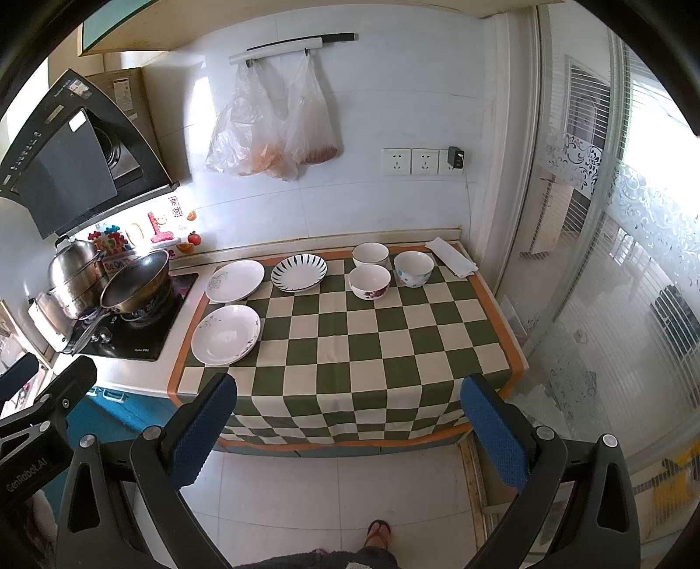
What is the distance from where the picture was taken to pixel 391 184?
0.82 meters

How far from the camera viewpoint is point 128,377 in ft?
1.92

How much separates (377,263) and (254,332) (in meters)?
0.41

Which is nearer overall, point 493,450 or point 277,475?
point 493,450

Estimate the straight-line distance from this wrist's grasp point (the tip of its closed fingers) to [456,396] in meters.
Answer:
0.56

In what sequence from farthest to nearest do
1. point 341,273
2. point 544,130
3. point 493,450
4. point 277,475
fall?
point 277,475 > point 341,273 > point 544,130 > point 493,450

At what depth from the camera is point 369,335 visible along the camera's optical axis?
2.217 feet

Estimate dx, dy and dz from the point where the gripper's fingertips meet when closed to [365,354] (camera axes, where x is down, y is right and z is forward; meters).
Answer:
(0.101, 0.031, 0.504)

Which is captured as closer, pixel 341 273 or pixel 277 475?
pixel 341 273

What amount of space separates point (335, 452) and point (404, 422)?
20.85 inches

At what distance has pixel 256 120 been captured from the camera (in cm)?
54.8

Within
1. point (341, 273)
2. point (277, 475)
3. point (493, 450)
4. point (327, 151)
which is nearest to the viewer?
point (493, 450)

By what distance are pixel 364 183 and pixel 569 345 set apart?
2.550 ft

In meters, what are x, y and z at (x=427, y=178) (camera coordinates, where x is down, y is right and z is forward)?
(-0.389, 0.249, 0.806)

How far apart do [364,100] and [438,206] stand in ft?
1.46

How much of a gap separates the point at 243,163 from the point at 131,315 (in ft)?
2.04

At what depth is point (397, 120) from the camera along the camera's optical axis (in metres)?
0.67

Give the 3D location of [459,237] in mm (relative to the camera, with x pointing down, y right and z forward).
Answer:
(-227, 416, 964)

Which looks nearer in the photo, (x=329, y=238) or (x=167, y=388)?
(x=167, y=388)

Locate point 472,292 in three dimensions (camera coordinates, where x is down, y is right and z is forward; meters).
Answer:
(-0.012, 0.364, 0.754)

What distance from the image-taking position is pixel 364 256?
33.61 inches

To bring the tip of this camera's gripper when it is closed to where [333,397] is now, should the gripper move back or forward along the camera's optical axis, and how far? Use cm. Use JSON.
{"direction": "forward", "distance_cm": 43.2}

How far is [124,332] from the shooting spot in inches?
28.00

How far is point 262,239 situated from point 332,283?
1.112 ft

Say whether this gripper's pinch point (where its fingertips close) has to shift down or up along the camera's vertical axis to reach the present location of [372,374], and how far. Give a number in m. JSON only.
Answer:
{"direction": "down", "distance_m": 0.141}

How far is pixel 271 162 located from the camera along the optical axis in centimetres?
63.2

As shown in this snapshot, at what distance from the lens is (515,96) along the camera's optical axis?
18.51 inches
